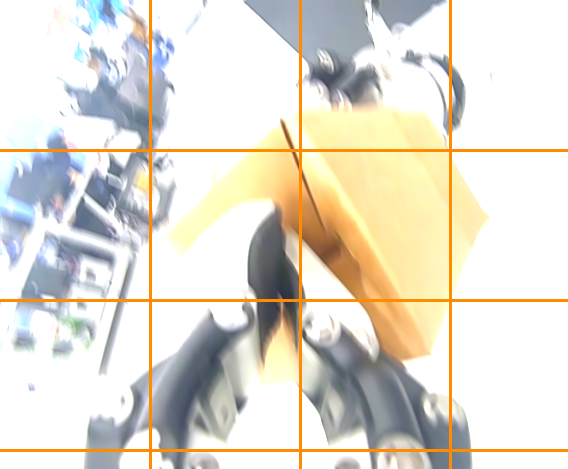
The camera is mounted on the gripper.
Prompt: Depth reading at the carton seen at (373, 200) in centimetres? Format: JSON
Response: {"estimate_cm": 11.0}

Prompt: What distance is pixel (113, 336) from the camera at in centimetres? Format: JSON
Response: {"estimate_cm": 290.9}

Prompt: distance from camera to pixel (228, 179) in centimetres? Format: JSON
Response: {"estimate_cm": 12.6}

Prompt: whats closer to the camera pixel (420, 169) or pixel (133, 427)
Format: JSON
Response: {"estimate": "pixel (133, 427)"}

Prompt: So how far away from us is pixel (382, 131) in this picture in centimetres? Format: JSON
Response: {"estimate_cm": 13.3}

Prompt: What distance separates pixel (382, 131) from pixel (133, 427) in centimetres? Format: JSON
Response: {"estimate_cm": 12.4}

